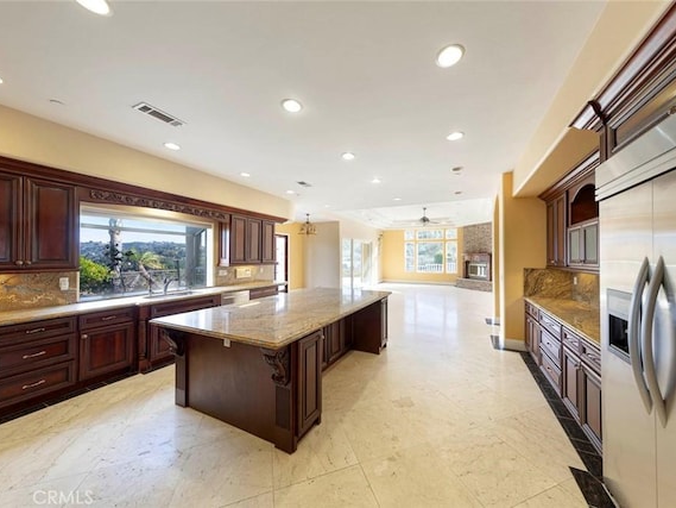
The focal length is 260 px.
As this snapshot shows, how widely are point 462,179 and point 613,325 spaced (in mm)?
3313

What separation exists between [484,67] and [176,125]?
2.90 meters

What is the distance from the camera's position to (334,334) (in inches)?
146

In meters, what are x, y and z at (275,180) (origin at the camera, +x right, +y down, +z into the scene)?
(-1.07, -1.28, 4.69)

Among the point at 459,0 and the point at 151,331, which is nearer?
the point at 459,0

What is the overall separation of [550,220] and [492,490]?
11.6 feet

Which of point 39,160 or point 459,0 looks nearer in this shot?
point 459,0

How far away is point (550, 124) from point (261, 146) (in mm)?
2990

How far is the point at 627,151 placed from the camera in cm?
124

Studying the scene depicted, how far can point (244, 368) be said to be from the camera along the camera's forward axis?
2297mm

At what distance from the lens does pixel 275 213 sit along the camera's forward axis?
5990 mm

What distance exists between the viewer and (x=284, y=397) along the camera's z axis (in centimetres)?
204

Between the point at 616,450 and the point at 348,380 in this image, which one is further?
the point at 348,380

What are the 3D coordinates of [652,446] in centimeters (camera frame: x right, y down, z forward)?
(144, 88, 111)

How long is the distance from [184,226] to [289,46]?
4.04m

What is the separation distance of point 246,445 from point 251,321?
93 centimetres

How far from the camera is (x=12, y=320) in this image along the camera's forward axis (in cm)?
258

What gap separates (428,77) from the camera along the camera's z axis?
1.93 m

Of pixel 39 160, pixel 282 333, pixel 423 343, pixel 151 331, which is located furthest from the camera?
pixel 423 343

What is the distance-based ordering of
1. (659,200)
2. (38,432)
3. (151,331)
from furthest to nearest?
(151,331) → (38,432) → (659,200)

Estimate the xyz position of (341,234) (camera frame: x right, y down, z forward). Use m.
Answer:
(0.18, -0.69, 9.60)

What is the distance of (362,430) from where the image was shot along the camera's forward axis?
2221mm

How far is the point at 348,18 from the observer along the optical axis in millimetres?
1484
